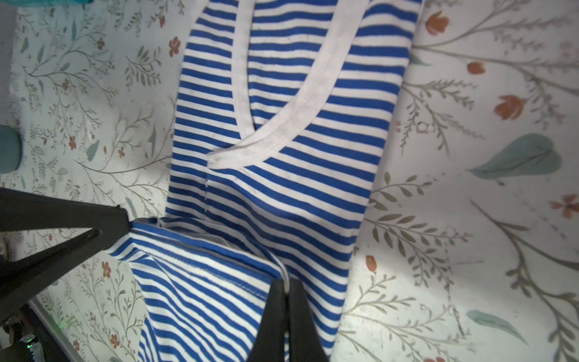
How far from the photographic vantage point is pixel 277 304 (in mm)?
75

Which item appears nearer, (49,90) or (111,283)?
(111,283)

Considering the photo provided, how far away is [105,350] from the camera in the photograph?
246mm

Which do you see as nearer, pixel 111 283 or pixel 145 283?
pixel 145 283

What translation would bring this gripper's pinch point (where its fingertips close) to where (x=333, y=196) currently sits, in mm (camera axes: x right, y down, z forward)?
(30, -39, 32)

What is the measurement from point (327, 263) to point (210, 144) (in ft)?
0.392

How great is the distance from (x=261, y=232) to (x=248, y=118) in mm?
78

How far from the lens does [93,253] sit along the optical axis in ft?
0.414

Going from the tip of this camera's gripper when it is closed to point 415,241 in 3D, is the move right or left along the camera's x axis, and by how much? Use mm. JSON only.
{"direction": "right", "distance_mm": 76}

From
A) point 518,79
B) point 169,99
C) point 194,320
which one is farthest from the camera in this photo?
point 169,99

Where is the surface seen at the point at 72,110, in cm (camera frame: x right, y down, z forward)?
(-28.6, -8.1, 26.9)

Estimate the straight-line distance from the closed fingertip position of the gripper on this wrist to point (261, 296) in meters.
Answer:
0.041

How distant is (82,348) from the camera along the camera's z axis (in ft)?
0.879

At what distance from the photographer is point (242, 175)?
0.151 metres

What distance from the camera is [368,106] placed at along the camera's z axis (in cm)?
11.8

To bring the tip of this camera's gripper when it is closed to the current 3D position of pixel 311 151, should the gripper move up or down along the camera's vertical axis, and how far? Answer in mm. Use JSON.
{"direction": "up", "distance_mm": 66}

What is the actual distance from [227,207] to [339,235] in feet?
0.281

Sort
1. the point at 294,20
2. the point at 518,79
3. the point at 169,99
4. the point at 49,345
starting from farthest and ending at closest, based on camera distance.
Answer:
the point at 49,345
the point at 169,99
the point at 294,20
the point at 518,79

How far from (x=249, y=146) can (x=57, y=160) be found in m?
0.332

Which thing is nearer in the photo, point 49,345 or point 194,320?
point 194,320

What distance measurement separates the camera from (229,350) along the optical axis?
15.3 cm

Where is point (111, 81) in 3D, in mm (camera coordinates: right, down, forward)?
(-204, -102, 234)

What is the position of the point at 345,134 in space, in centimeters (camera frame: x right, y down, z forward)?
(3.5, -2.3, 12.3)

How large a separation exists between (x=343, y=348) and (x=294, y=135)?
0.137 m

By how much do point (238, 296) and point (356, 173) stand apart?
10.8 centimetres

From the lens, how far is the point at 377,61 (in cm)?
11.6

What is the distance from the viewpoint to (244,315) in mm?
138
